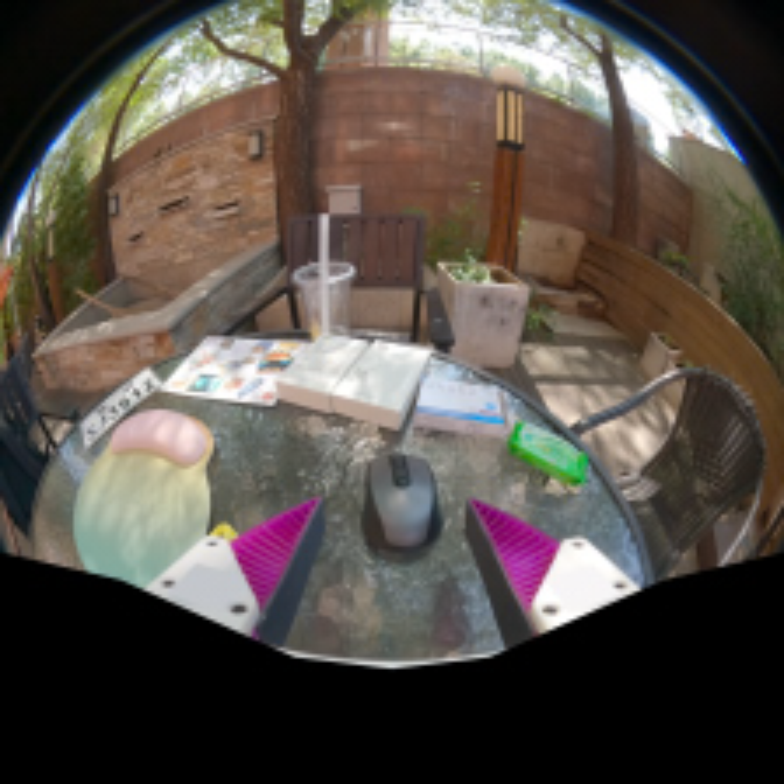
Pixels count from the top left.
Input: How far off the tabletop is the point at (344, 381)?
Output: 1 inch
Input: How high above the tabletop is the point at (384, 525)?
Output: 1 inch
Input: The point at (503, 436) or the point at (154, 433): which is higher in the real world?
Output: The point at (154, 433)
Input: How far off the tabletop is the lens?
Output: 9 inches
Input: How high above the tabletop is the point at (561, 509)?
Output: 0 inches
